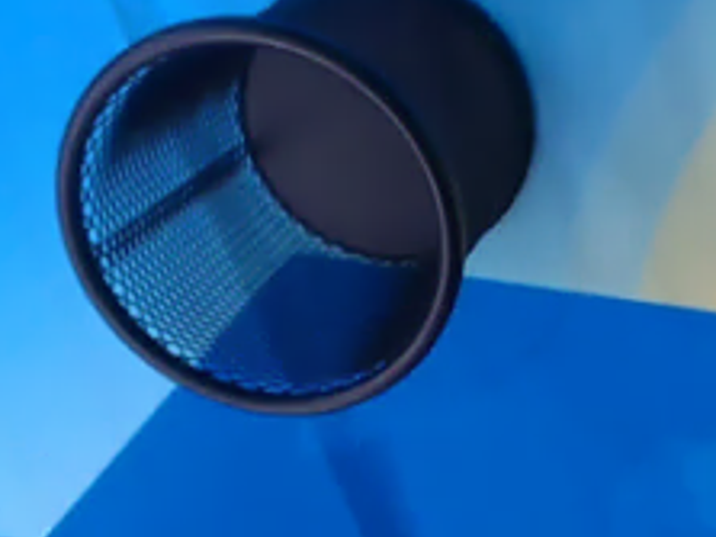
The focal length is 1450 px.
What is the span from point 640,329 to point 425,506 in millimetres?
91

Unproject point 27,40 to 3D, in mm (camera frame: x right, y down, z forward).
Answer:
(-89, -62, 431)

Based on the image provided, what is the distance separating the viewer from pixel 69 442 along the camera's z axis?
1.561 feet

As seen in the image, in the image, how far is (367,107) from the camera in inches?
15.86

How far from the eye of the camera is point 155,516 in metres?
0.476

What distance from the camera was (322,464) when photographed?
1.478ft

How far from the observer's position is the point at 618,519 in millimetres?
426

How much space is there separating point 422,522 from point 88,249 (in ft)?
0.514

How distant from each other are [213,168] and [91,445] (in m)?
0.120

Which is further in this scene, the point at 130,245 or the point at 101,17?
the point at 101,17

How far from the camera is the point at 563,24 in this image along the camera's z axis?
15.04 inches

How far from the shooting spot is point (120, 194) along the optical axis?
350 mm

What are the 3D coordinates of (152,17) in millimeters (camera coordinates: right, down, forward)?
(-54, -68, 418)

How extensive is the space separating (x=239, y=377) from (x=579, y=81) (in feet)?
0.395

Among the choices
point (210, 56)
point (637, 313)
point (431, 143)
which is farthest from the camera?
point (637, 313)

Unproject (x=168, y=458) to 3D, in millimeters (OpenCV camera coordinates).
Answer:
(-58, 59, 467)

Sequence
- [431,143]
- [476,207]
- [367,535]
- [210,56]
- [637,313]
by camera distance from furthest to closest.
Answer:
[367,535] > [637,313] > [210,56] > [476,207] > [431,143]

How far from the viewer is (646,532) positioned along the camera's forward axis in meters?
0.424

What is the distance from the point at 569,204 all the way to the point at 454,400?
0.071 meters

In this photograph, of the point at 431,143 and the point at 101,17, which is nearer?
the point at 431,143

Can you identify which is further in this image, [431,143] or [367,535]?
[367,535]

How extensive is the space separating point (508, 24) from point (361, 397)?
117mm

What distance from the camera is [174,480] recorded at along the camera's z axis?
1.539 ft
